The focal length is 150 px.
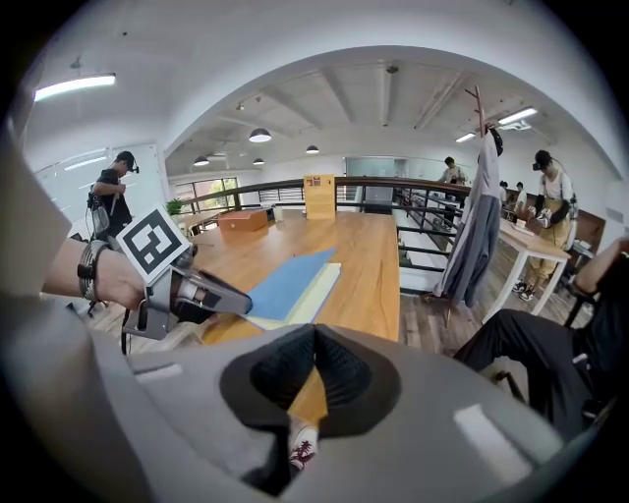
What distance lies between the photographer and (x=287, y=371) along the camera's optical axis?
0.231ft

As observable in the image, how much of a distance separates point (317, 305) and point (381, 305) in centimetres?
11.7

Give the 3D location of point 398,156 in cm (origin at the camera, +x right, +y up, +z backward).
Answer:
(322.9, 370.7, -480.1)

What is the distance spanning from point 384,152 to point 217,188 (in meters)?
7.20

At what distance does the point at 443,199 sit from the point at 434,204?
106.1 cm

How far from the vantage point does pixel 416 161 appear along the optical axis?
4673mm

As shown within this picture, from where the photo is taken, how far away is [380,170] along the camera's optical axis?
5.57 m

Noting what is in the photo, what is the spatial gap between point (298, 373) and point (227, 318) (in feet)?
0.70

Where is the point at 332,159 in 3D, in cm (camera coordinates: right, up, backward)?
(67.6, 383.3, -561.8)

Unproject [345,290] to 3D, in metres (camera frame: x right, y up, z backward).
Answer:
(0.059, -0.081, -0.291)

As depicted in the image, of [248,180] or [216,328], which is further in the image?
[248,180]

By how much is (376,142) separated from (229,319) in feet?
21.98

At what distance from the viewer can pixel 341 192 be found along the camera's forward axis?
19.597 ft

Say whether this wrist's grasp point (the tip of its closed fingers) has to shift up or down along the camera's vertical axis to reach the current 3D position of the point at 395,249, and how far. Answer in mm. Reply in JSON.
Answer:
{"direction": "up", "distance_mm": 58}

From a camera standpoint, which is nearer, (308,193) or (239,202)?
(308,193)

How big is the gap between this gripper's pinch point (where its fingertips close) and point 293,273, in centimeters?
24.7

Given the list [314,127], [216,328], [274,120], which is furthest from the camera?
[314,127]

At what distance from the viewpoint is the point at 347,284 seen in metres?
0.31

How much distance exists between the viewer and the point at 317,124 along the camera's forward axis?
14.643ft

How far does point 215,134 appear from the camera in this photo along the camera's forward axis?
3664 millimetres

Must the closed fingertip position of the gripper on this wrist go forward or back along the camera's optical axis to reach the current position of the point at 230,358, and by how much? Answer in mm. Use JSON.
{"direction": "back", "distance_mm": 56}

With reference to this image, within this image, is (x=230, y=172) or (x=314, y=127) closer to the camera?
(x=314, y=127)

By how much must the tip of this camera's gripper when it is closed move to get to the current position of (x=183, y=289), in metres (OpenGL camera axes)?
(-0.157, 0.005, -0.036)

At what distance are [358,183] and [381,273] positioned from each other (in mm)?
1031

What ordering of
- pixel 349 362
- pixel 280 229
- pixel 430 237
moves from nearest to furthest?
pixel 349 362
pixel 280 229
pixel 430 237

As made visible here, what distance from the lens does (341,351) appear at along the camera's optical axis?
0.07m

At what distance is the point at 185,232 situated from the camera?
1.796 ft
